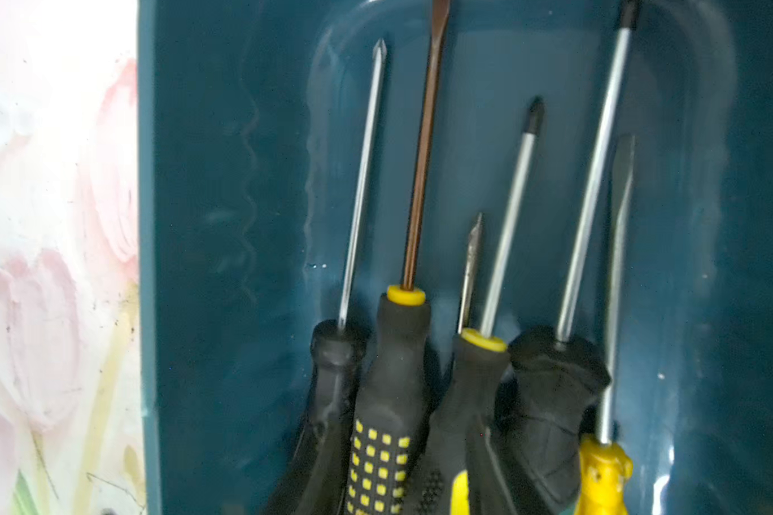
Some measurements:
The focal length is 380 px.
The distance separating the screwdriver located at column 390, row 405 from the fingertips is 3.1 centimetres.
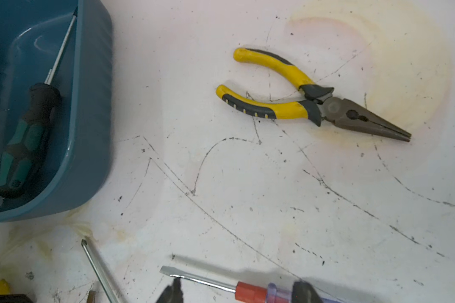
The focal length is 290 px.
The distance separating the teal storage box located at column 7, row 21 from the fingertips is 40.1 centimetres.
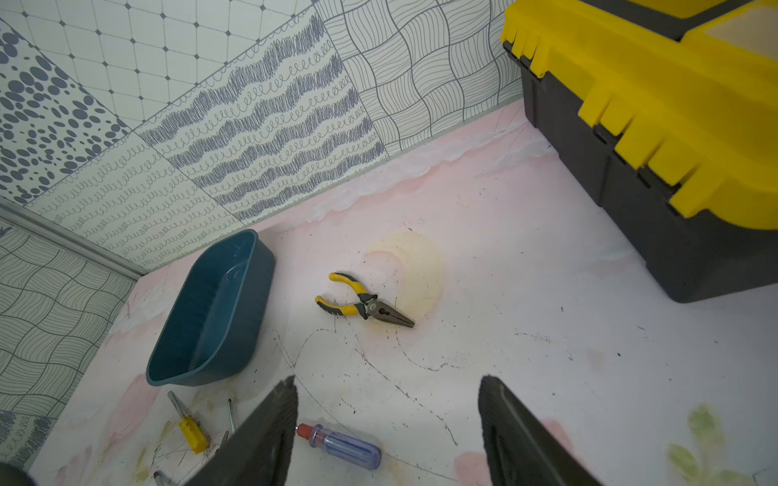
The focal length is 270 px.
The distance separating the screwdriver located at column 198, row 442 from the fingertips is 40.9 centimetres.
